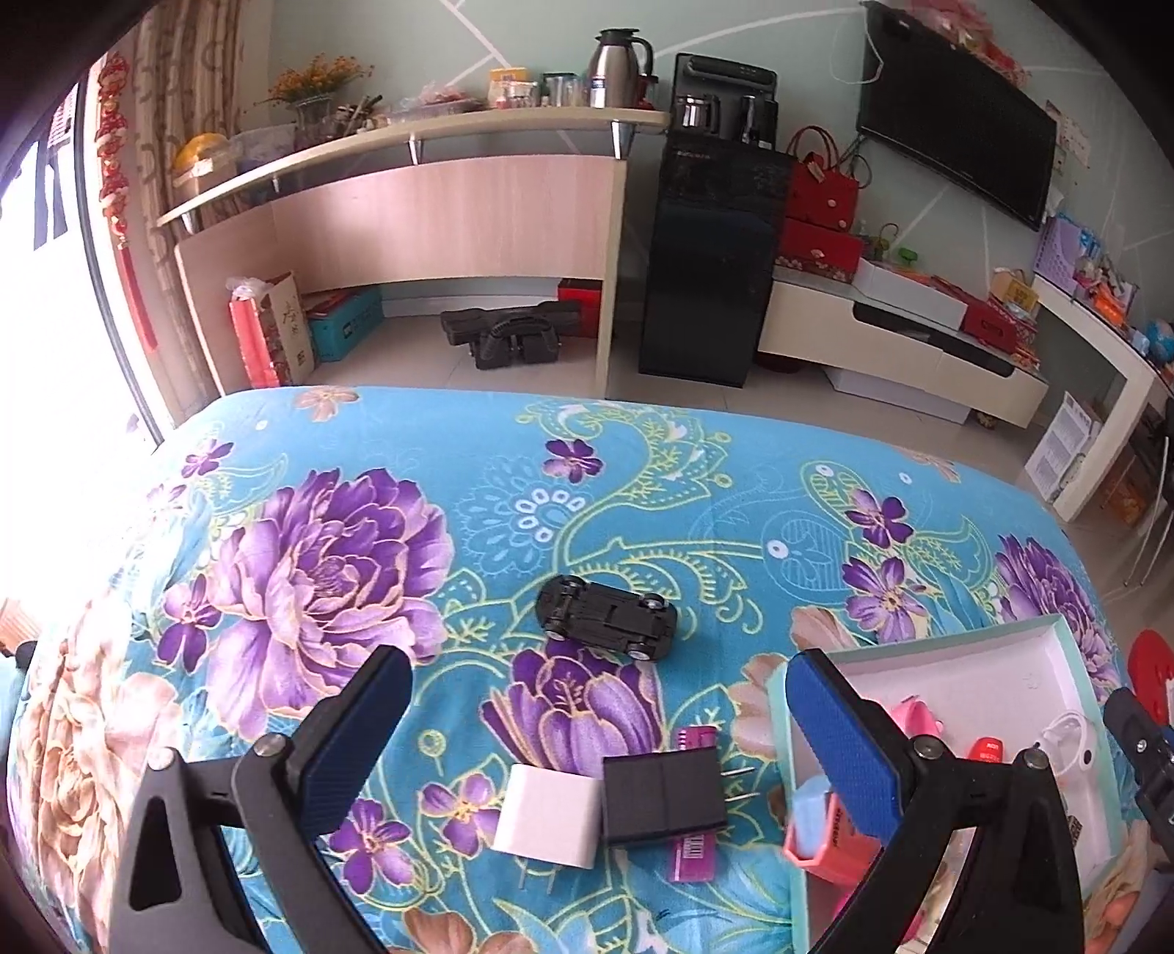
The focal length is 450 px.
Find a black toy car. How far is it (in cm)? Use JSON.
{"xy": [637, 624], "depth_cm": 22.3}
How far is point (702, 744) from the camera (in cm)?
19.3
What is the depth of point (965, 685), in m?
0.21
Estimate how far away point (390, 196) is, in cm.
100.3
